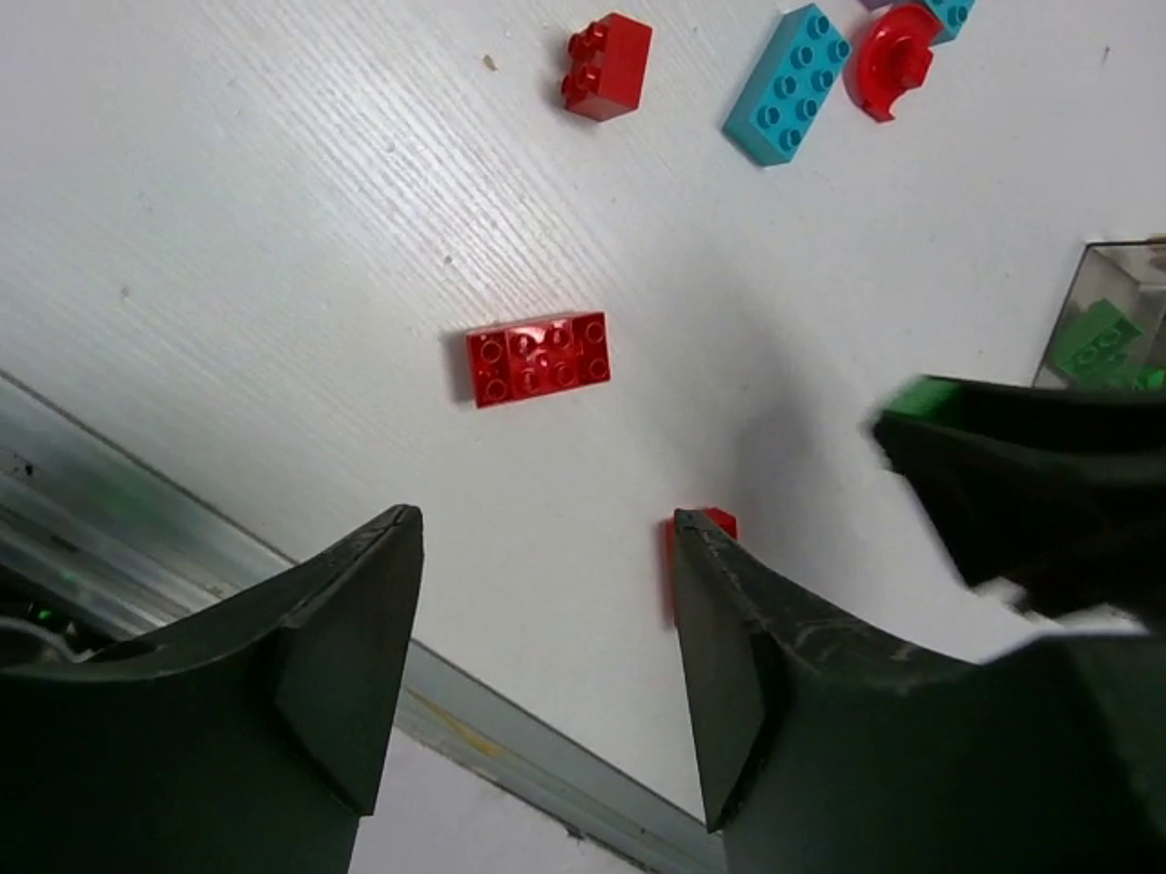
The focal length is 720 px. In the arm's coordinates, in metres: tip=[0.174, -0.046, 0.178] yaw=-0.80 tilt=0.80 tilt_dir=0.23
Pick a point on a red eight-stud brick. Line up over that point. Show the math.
Red eight-stud brick: pixel (536, 357)
Spot straight below the gripper: (365, 403)
Offset right in the image ≈ 0.068 m
Offset up in the image ≈ 0.019 m
Image right, in the arm's axes = (cos(yaw), sin(yaw)) = (cos(-0.80), sin(-0.80)) = (0.697, -0.717)
Image up, in the arm's axes = (-sin(yaw), cos(yaw)) = (0.717, 0.697)
Move = offset right × image right + offset up × image up = 0.068 × (0.697, -0.717) + 0.019 × (0.717, 0.697) = (0.061, -0.036) m
New position = tip + move = (0.174, -0.046) + (0.061, -0.036) = (0.235, -0.082) m
Length of the move = √(0.061² + (-0.036)²) = 0.071 m
Lined up to begin with (within 0.02 m)? 0.071 ≥ 0.02, so no
